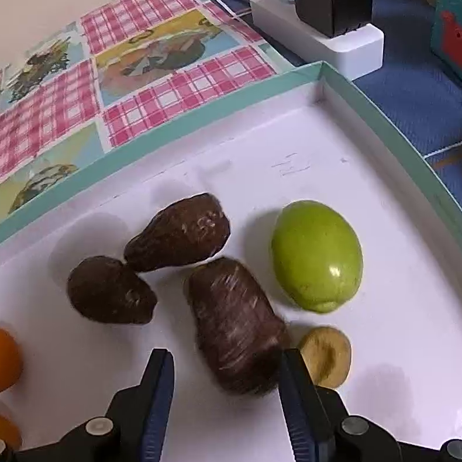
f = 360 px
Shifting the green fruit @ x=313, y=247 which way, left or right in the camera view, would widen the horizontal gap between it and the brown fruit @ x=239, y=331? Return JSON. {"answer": "right"}
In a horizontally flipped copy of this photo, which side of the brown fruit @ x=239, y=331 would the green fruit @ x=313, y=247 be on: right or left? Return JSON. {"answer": "left"}
